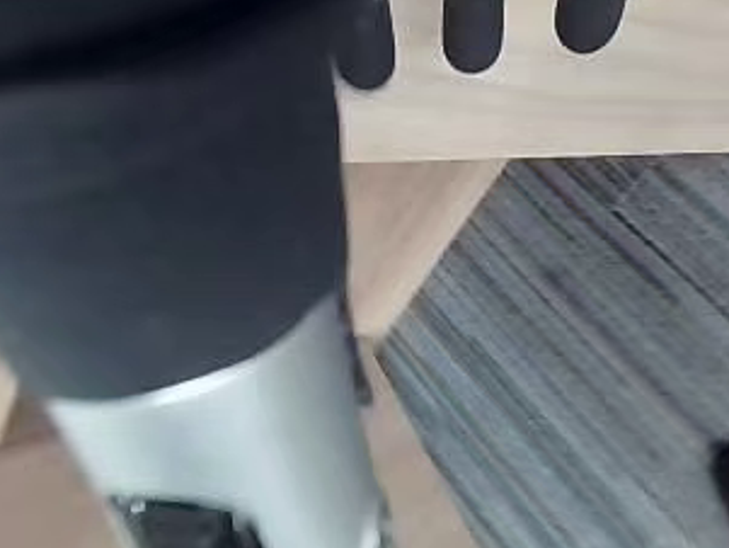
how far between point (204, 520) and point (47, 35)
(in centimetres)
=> approx. 5.0 centimetres
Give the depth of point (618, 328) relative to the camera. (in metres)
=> approx. 0.697 metres
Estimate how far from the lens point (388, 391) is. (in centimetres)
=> approx. 88.3 centimetres
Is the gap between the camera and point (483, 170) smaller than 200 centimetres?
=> yes
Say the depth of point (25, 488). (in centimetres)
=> approx. 58.2 centimetres
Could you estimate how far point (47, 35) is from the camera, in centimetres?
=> approx. 4.5 centimetres
